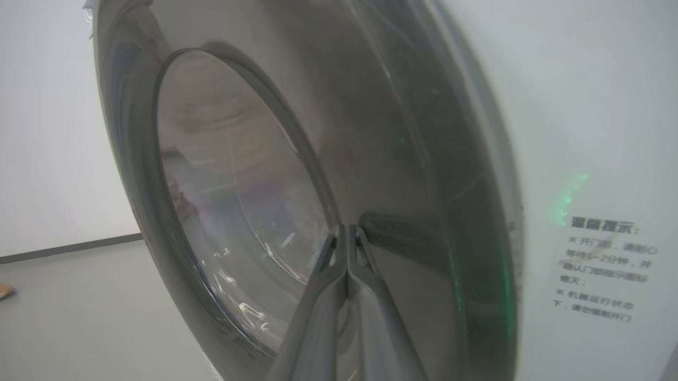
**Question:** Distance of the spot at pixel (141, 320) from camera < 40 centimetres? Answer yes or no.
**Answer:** no

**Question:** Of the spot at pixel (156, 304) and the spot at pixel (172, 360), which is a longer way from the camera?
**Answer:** the spot at pixel (156, 304)

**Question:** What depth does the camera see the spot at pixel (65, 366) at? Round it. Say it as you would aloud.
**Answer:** seventy-three centimetres

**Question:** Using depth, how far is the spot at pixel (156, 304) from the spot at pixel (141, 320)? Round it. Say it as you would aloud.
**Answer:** eight centimetres

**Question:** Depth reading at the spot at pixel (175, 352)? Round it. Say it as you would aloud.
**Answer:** seventy-three centimetres

